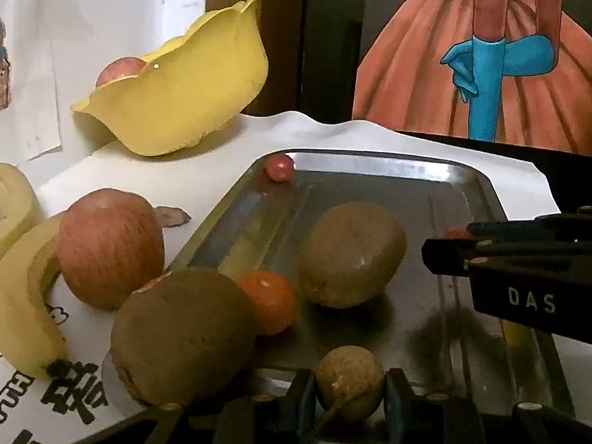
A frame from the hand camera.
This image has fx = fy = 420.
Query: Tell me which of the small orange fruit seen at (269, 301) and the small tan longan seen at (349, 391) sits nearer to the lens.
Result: the small tan longan
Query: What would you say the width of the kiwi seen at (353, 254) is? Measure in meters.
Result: About 0.048 meters, judging by the image.
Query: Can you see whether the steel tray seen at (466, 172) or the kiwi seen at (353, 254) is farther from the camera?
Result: The steel tray, I'd say.
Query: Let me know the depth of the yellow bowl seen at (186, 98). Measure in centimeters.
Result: That's 31.7 centimeters.
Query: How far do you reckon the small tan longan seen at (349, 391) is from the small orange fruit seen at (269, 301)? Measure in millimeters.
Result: Approximately 68 millimeters.
